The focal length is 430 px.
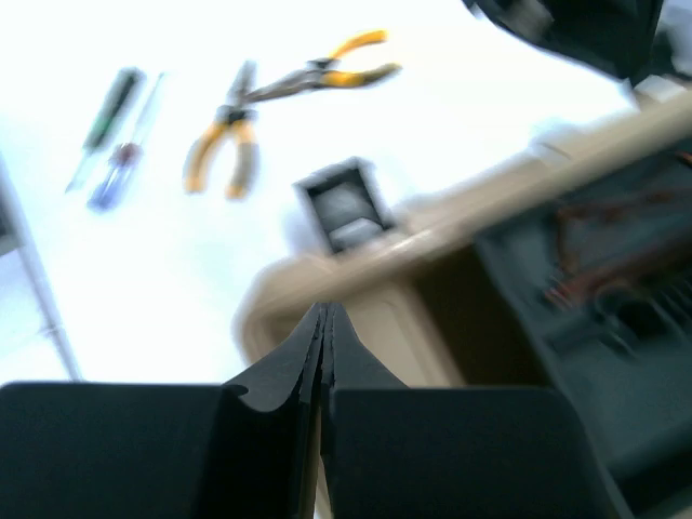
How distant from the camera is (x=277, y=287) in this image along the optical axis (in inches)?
10.03

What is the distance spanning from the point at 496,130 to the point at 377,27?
174 millimetres

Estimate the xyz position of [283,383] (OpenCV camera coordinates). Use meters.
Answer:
(-0.012, 0.022, 0.080)

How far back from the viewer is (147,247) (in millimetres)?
436

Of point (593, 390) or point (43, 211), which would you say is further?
point (43, 211)

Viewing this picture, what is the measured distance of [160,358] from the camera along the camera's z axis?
0.420 metres

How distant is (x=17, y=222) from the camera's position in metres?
0.442

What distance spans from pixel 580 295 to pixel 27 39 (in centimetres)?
61.6

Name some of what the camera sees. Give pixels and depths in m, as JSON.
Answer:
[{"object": "pliers", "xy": [233, 114], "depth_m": 0.453}, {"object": "green screwdriver", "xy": [108, 114], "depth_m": 0.456}]

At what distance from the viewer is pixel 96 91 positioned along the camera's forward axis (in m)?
0.461

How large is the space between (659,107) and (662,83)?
0.72 inches

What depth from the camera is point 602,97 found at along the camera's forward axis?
1.473ft

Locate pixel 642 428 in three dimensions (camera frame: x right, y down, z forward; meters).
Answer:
(0.201, 0.110, 0.284)

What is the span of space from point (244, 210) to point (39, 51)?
11.89 inches

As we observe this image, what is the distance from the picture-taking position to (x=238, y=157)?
44.7 centimetres

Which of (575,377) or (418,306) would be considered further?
(418,306)

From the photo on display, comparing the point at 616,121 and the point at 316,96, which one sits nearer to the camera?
the point at 616,121

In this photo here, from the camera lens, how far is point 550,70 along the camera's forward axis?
454 mm
